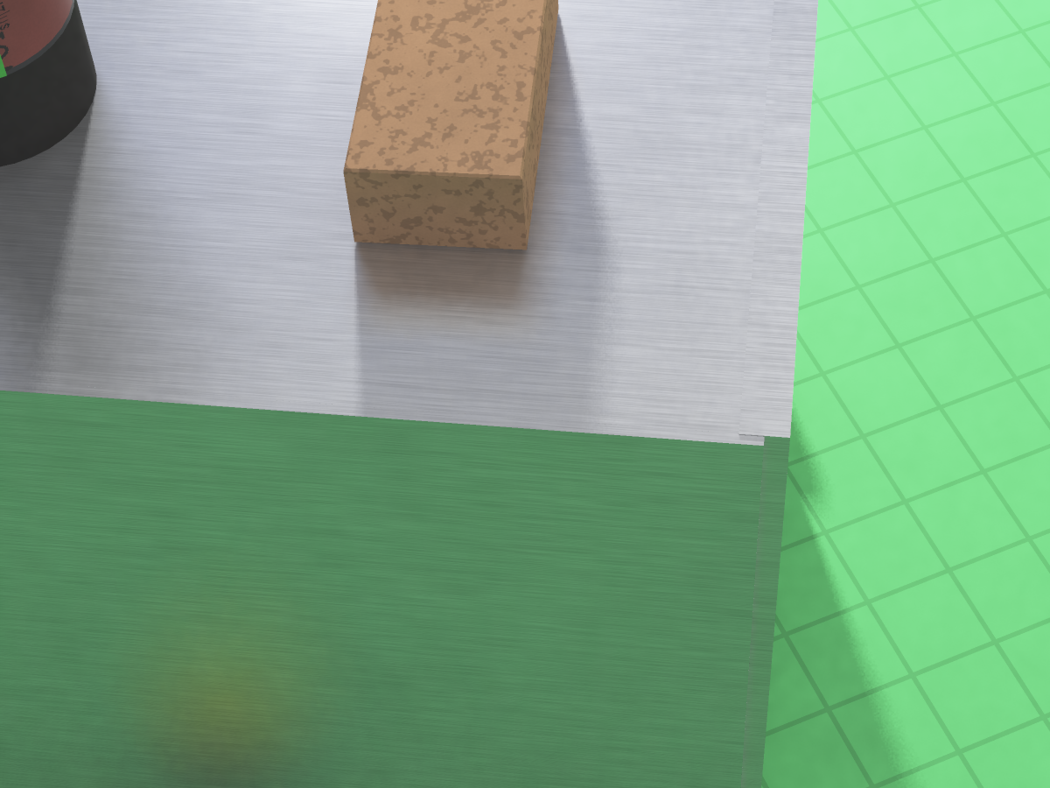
Looking at the box at <451, 123> and the spot at pixel <813, 159>, the one further back is the spot at pixel <813, 159>.
Going straight from the spot at pixel <906, 460> to the box at <451, 123> covers 44.5 cm.
Between the spot at pixel <430, 211> and the spot at pixel <832, 359>, the one that lies farther from the camera is the spot at pixel <832, 359>.
The distance from the camera to the spot at pixel <247, 722> comes out to 89.0 cm.
